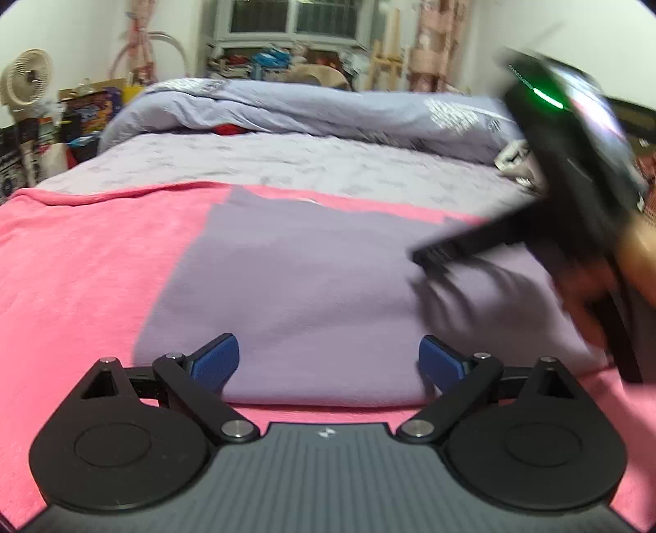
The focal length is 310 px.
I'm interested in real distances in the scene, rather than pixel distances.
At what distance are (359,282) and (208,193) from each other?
0.846 ft

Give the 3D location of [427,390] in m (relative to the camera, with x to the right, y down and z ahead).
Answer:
(0.048, 0.061, 0.139)

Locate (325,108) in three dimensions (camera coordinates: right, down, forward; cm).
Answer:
(-1.2, -46.6, 81.0)

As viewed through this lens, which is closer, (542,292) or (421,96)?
(542,292)

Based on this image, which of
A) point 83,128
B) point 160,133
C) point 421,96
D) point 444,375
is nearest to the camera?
point 444,375

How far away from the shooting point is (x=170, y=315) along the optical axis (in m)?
0.14

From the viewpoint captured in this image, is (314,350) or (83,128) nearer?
(314,350)

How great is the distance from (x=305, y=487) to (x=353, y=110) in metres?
0.92

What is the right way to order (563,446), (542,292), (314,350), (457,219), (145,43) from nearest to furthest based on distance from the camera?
(563,446) → (314,350) → (542,292) → (457,219) → (145,43)

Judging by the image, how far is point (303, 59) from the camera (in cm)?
235.1

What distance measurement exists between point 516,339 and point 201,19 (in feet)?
8.85

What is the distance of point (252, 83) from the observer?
79.2 centimetres

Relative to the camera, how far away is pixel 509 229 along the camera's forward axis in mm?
132

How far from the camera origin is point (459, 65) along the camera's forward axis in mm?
1920

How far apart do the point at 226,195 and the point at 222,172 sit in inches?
4.72

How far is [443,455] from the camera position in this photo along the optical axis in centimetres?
5.2

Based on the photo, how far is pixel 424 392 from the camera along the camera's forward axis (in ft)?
0.45

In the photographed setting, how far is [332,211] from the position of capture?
32.4 centimetres

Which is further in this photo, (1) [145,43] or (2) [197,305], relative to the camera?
(1) [145,43]

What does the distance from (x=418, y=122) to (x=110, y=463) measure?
0.99 m

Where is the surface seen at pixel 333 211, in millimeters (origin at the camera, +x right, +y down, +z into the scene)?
(4, -60, 324)

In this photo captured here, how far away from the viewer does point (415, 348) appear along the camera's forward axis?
16.4cm

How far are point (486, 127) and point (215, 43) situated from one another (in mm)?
2633
